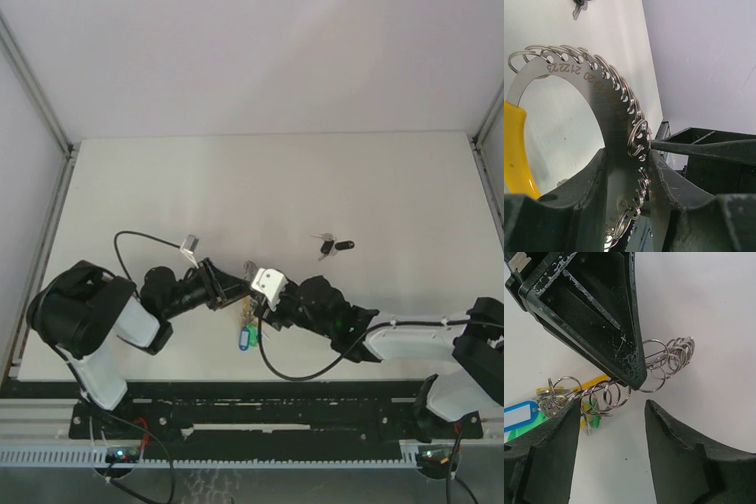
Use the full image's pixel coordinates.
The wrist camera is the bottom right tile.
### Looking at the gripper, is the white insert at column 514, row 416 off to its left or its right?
left

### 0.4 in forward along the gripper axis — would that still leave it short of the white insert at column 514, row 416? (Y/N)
Y

